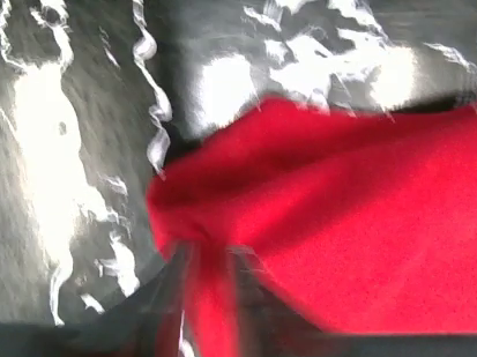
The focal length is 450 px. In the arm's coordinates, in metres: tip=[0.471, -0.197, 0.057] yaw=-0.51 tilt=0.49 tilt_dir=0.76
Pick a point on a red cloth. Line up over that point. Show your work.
Red cloth: at (434, 223)
Where the gripper would land: (199, 226)
Offset right in the image ≈ 0.099 m
Offset up in the image ≈ -0.007 m
Image right, in the arm's axes = (cos(yaw), sin(yaw)) = (cos(-0.51), sin(-0.51)) = (0.873, -0.488)
Image up, in the arm's axes = (-sin(yaw), cos(yaw)) = (0.488, 0.873)
Move = offset right * image right + offset up * image up = 0.099 * (0.873, -0.488) + (-0.007) * (0.488, 0.873) = (0.083, -0.054) m
Target = tip + move = (0.471, -0.197) + (0.083, -0.054) = (0.554, -0.251) m
Length of the move = sqrt(0.083^2 + (-0.054)^2) = 0.099 m
Lined up already (within 0.02 m)? 0.099 >= 0.02, so no
